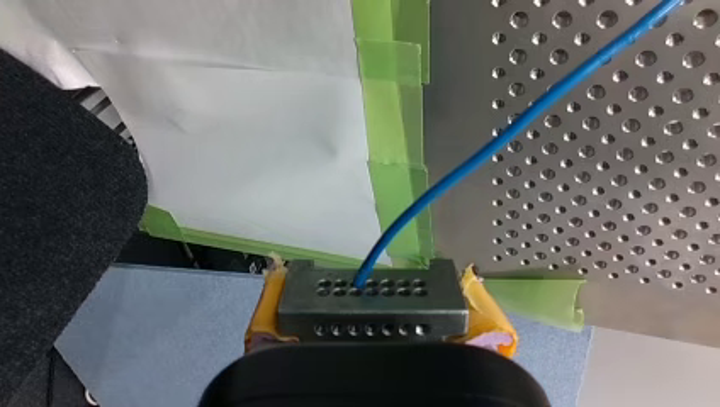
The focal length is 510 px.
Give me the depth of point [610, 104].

~27.3 centimetres

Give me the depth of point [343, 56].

~30.8 centimetres

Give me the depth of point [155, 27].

~36.7 centimetres

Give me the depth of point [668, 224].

~31.8 centimetres

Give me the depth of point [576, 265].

~37.1 centimetres

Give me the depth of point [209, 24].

~34.0 centimetres

